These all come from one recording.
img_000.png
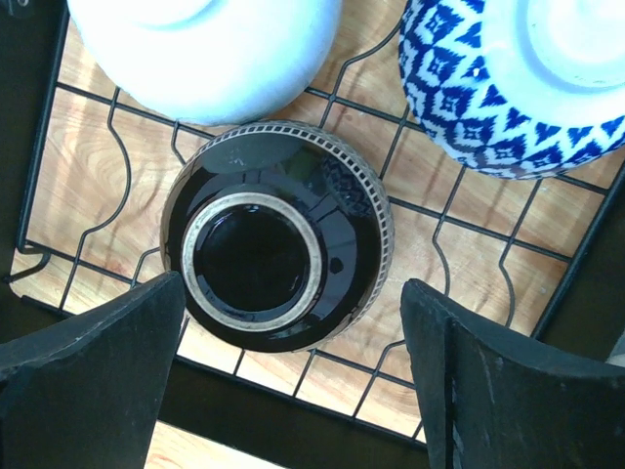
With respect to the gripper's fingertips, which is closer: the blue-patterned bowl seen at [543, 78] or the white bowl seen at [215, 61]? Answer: white bowl
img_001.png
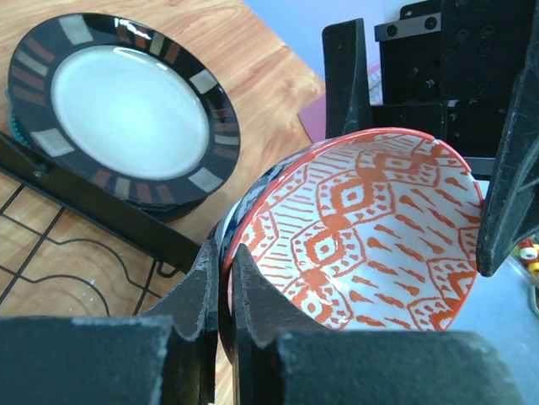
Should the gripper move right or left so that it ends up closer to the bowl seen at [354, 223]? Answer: right
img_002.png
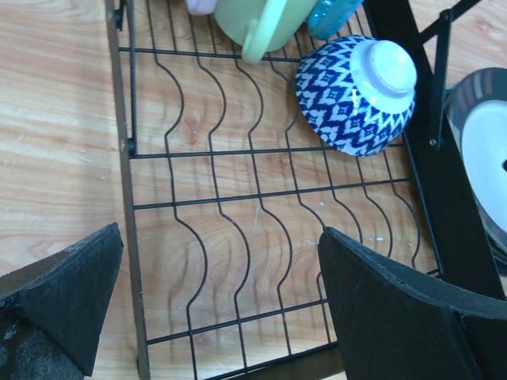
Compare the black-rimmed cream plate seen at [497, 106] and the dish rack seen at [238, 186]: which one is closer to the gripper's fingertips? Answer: dish rack
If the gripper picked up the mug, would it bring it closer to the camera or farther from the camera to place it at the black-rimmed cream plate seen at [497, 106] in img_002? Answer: farther
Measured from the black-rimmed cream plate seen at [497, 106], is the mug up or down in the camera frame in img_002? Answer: up
